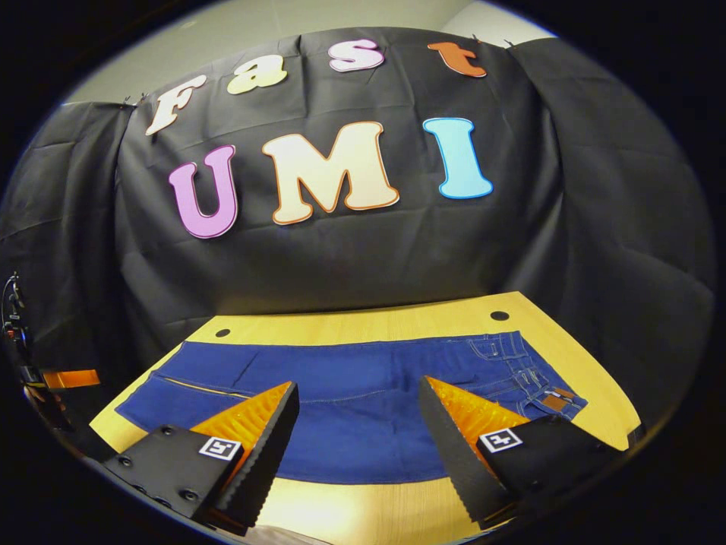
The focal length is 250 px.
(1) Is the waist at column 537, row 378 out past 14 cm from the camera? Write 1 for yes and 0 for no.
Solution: 1
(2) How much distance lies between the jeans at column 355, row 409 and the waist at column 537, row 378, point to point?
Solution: about 33.1 cm
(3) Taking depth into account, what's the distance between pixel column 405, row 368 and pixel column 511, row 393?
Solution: about 21.3 cm
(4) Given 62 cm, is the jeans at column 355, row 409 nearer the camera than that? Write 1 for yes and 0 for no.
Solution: 1
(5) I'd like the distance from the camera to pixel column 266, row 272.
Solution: about 65.8 cm
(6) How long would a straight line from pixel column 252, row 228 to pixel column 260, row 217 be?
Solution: about 4.2 cm
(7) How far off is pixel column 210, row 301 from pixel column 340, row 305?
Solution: about 43.9 cm
